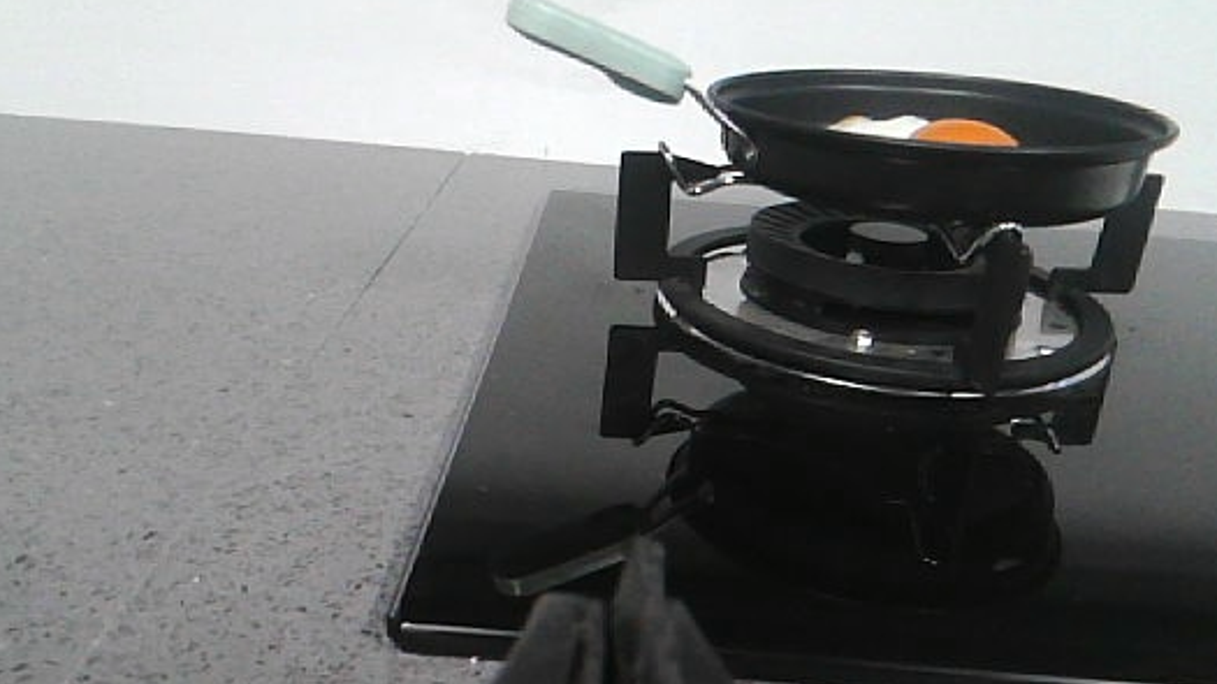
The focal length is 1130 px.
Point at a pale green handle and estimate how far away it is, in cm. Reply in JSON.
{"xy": [552, 24], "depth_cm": 36.2}
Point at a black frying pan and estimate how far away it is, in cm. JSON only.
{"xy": [1076, 163], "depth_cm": 35.2}
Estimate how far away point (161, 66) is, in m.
0.698
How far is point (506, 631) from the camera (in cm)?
25.2
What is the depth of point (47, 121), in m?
0.709
